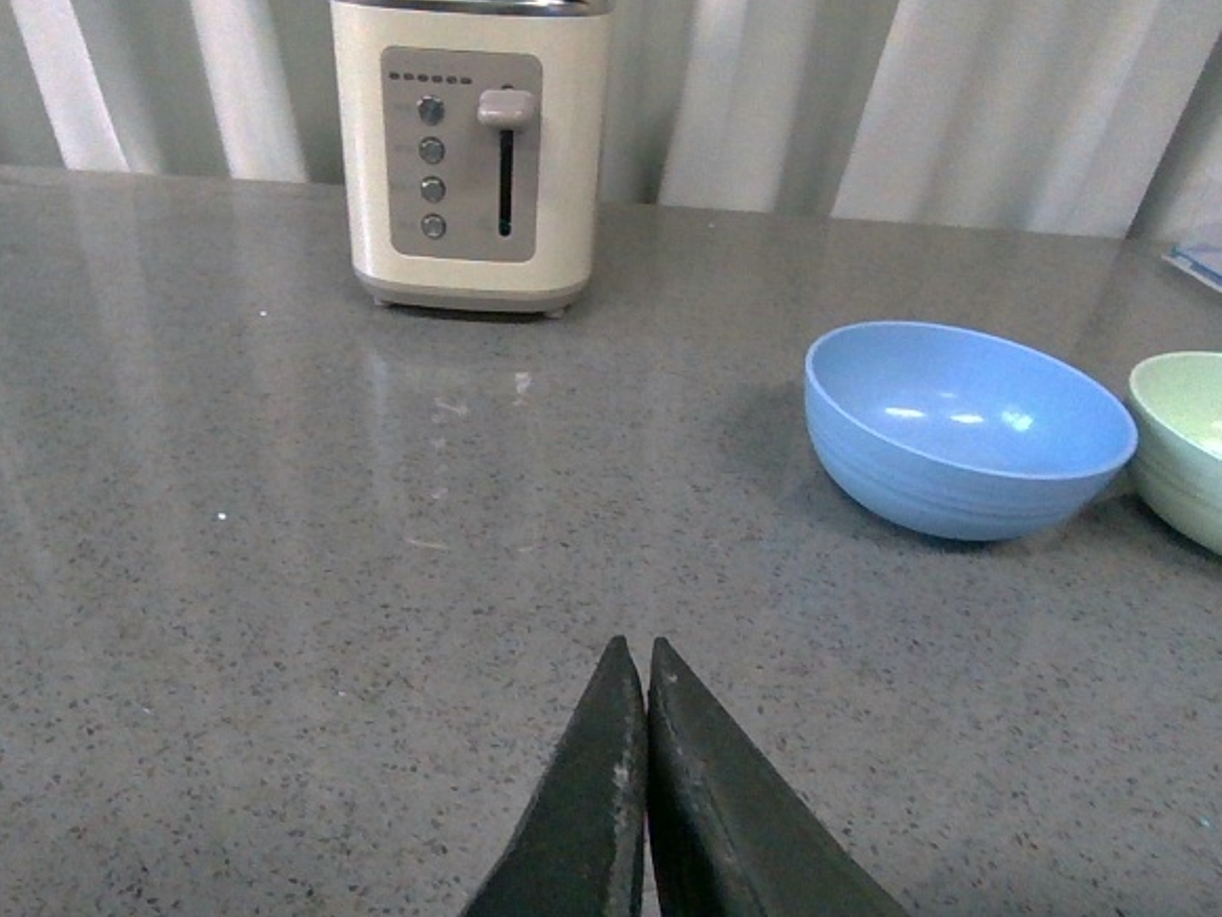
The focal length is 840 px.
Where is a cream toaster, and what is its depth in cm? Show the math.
Pixel: (472, 74)
Edges: (343, 144), (600, 144)
Size in the image = 600 - 343 = 257 px
True size ≈ 14.1 cm
Distance from the camera = focal length × true size / size in the image = 840 × 14.1 / 257 = 46.1 cm
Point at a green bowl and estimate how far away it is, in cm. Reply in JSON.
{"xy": [1172, 385], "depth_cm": 39.4}
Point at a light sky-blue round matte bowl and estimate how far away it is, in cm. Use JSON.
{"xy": [958, 432], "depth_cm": 40.3}
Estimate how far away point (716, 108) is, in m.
0.70
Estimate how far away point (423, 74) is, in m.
0.43
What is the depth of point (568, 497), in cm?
37.0
